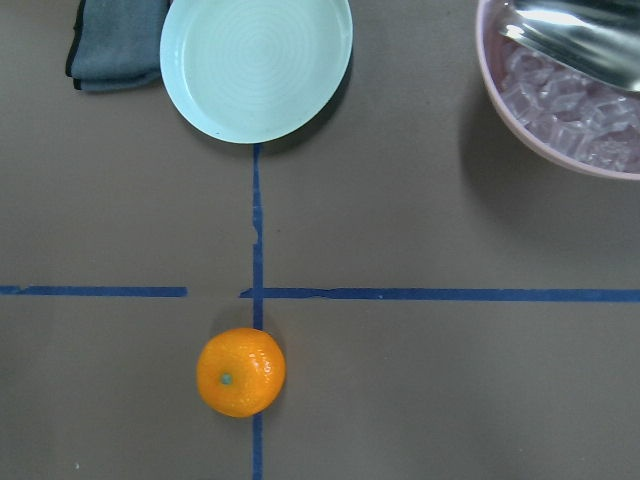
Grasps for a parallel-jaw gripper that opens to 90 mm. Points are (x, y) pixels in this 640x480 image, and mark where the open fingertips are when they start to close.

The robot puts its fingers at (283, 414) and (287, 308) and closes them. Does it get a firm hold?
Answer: No

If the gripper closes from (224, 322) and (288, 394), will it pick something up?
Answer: Yes

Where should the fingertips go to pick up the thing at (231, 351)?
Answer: [[220, 323], [269, 416]]

